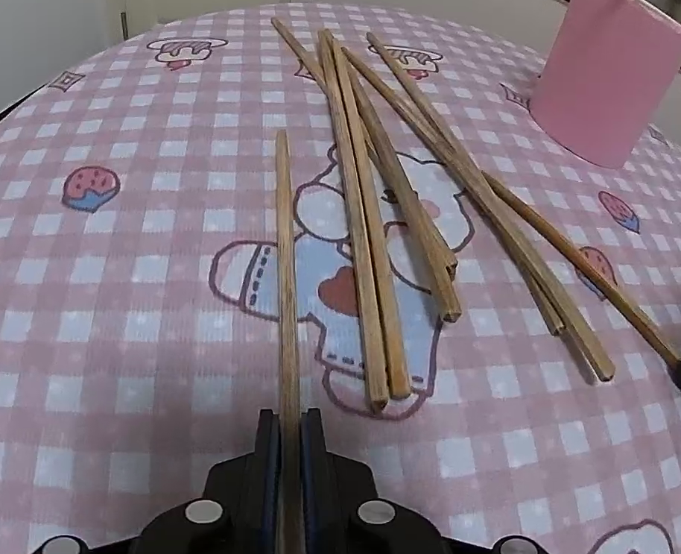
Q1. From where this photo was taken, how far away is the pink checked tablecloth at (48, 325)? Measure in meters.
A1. 0.133 meters

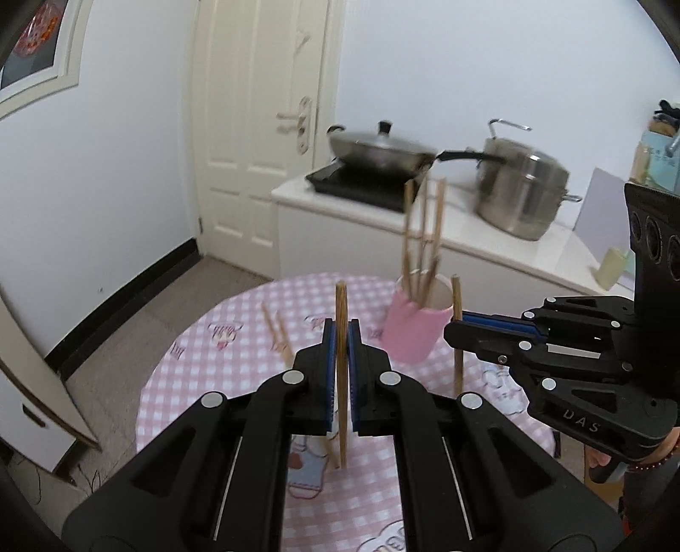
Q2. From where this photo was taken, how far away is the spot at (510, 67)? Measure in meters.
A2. 0.588 meters

